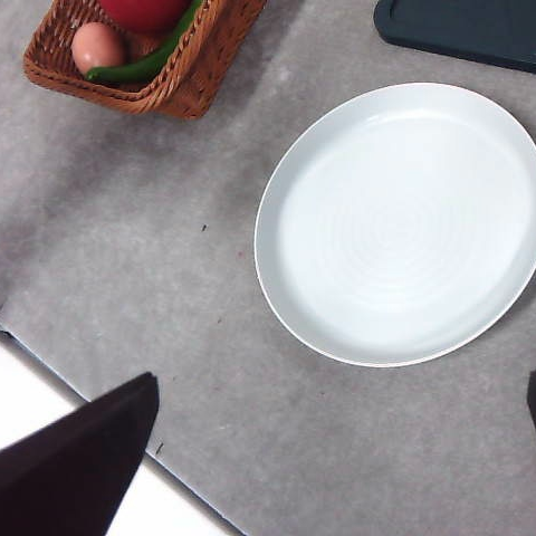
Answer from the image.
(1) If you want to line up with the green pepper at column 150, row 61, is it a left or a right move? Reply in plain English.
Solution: The side of the gripper that the green pepper at column 150, row 61 is on is the left.
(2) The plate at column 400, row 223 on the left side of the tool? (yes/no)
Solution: no
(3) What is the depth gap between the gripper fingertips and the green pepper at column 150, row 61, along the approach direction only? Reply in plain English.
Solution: To be level with the green pepper at column 150, row 61, the gripper must still advance 33.7 centimeters.
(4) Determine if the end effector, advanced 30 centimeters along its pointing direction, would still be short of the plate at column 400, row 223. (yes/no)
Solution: no
